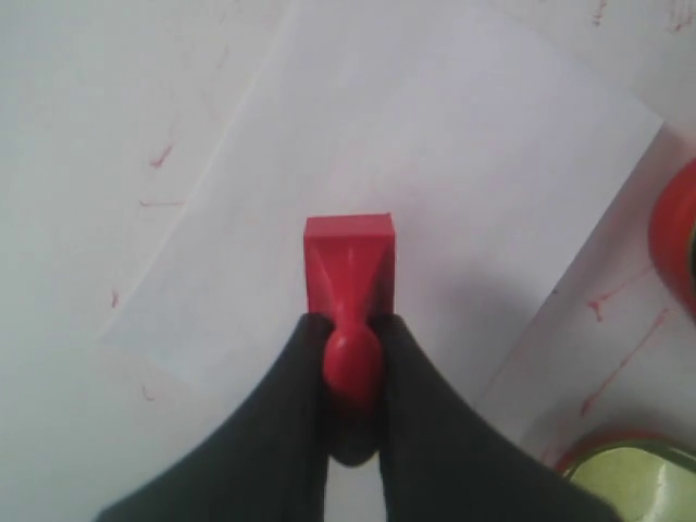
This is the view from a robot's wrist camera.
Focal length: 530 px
### Along the viewing direction, how far away is the white paper at (435, 151), in cm?
approx. 15.2 cm

### How far back from the lens is pixel (42, 211), in cm?
approx. 15.9 cm

### How much distance lies between the red stamp at (348, 261) and the white paper at (435, 151), point to point, in cm?
approx. 5.5 cm

### Depth to the red stamp at (348, 261), please. (Unit: cm)
approx. 11.2 cm

### Along the viewing direction, how far away is pixel (364, 290), in cm?
approx. 10.9 cm

### Judge whether pixel (216, 423) lies more than 8 cm away from the camera.
yes

### please estimate depth for pixel (560, 393)
(Unit: cm)
approx. 16.7 cm

### How distant is pixel (560, 393) from pixel (42, 211), in cm?
approx. 16.6 cm

